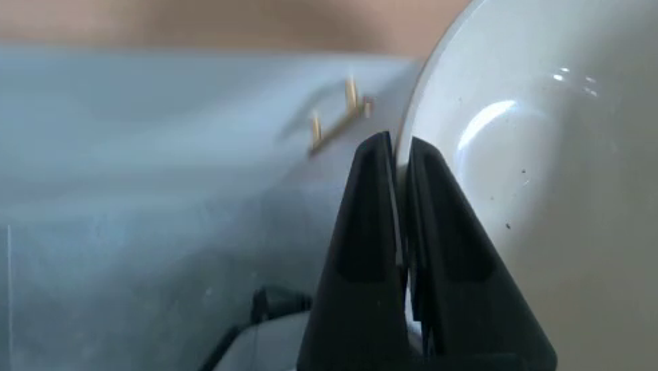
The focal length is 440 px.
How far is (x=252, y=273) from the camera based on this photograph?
3.106 ft

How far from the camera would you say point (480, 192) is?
160 mm

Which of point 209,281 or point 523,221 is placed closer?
point 523,221

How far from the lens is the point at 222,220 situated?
939 millimetres

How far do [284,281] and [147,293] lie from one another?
0.883 ft

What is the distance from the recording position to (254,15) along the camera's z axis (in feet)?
0.659

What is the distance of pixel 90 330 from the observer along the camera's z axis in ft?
2.711

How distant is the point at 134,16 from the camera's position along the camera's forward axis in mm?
180

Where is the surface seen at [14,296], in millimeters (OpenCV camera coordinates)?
(-537, 189, 792)

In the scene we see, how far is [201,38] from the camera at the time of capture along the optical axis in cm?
19.0

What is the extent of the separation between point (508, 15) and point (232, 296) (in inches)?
34.88

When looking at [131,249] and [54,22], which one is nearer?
[54,22]

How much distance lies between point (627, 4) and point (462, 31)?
65 mm

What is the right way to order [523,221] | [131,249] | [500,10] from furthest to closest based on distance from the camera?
[131,249]
[523,221]
[500,10]

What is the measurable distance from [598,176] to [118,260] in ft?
2.853

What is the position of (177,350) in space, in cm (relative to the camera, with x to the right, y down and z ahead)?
(-29.1, 31.8, 87.6)

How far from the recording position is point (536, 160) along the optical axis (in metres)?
0.162
